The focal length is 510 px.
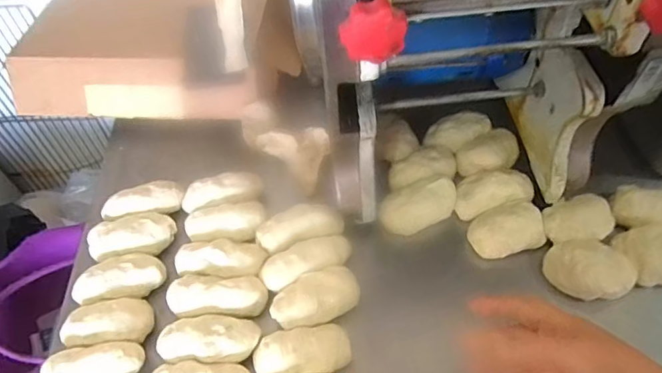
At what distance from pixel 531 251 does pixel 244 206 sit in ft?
1.099

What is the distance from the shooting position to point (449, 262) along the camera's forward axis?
62.1 cm

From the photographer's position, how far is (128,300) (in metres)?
0.545

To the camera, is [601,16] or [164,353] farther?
[164,353]

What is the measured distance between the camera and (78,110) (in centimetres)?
72.9

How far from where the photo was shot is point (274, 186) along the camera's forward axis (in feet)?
2.298

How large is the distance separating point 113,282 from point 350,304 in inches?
10.48

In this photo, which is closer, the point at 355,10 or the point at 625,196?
the point at 355,10

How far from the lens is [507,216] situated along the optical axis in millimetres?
566

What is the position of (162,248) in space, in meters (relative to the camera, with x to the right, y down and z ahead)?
(-0.199, 0.074, 0.604)

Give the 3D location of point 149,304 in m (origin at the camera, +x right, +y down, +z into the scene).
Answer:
(-0.201, 0.131, 0.565)

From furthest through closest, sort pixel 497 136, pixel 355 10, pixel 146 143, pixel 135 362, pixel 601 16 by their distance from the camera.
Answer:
pixel 146 143 > pixel 497 136 > pixel 135 362 > pixel 601 16 > pixel 355 10

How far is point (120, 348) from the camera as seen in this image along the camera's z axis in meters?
0.510

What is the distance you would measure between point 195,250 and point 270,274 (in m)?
0.088

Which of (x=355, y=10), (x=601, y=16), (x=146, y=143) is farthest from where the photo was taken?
(x=146, y=143)

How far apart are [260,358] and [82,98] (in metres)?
0.462

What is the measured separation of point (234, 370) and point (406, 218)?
0.245 m

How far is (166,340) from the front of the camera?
520 millimetres

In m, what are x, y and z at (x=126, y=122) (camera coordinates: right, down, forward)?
(-0.292, -0.091, 0.731)

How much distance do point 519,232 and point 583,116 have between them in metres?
0.139

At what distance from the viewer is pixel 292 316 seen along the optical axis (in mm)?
519

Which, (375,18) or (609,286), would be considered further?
(609,286)

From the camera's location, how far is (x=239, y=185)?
0.636m
